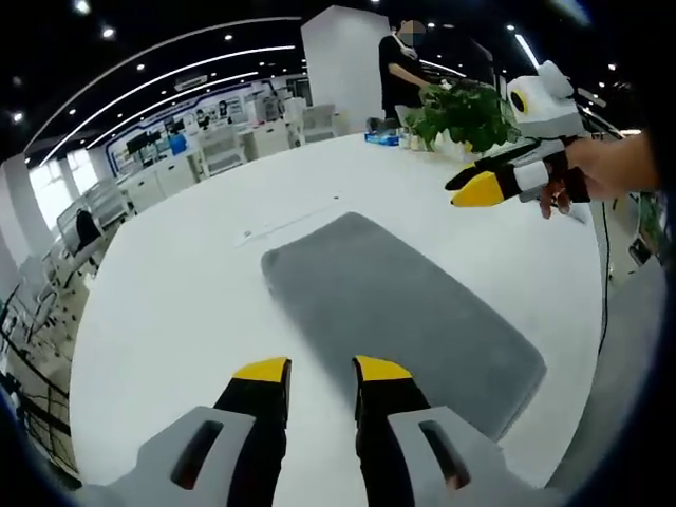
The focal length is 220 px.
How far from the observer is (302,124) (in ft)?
7.62

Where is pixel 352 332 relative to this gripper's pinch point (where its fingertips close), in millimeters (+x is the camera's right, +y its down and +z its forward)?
(25, 28, 105)

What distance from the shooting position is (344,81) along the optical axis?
2417mm

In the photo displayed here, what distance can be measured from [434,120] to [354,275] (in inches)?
24.23

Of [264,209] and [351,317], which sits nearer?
[351,317]

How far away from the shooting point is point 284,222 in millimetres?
424

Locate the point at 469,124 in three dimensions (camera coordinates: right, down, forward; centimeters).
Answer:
(43.2, -41.7, 50.6)

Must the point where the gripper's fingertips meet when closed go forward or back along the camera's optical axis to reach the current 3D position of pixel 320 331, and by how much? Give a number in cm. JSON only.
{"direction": "forward", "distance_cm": 10.9}

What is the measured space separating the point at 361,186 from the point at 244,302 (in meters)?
0.38

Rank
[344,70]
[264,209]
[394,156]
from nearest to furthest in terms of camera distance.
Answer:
1. [264,209]
2. [394,156]
3. [344,70]

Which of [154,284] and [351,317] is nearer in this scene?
[351,317]

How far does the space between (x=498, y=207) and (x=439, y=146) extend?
44.3 centimetres

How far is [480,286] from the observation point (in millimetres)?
251

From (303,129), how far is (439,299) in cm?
269.8

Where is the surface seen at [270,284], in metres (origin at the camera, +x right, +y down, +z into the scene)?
(-0.080, 0.036, 0.291)

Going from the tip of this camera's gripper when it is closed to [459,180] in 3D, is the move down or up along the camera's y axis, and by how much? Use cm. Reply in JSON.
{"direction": "up", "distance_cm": 13.8}

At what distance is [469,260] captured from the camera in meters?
0.29

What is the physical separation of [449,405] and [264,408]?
17.5 centimetres

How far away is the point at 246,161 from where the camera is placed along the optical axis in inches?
88.09

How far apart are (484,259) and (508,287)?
6.4 cm

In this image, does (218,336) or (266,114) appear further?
(266,114)

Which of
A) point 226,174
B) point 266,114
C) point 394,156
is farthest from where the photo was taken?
point 266,114

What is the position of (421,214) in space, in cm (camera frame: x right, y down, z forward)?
(17.3, -8.1, 39.6)

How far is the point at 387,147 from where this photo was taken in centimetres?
80.9

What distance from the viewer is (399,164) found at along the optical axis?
0.63 m

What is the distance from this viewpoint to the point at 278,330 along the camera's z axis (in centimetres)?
24.2

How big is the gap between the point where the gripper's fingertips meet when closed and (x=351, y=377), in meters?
0.09
